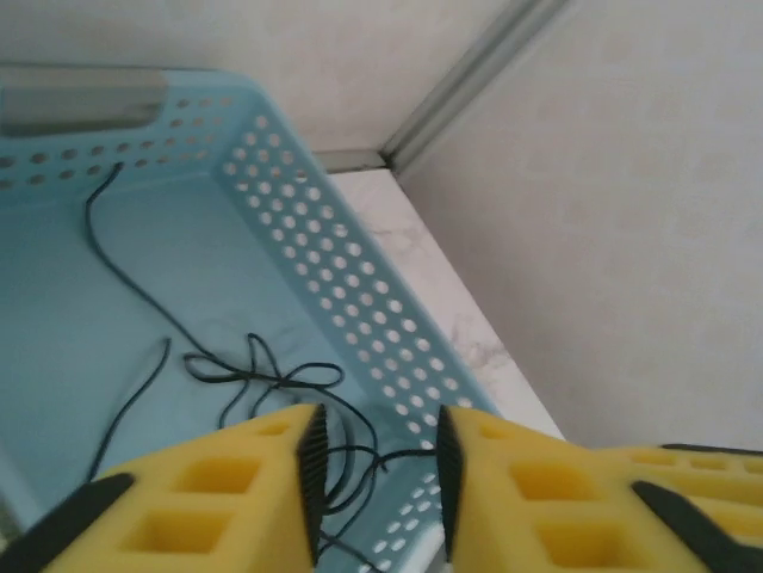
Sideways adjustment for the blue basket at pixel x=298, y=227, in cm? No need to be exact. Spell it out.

six centimetres to the left

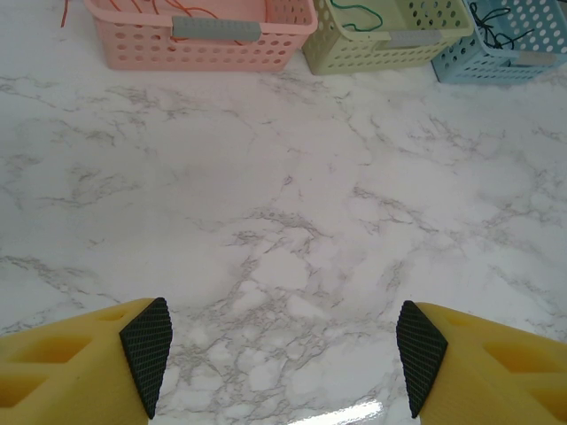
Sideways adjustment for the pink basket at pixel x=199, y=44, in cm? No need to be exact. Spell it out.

eight centimetres to the left

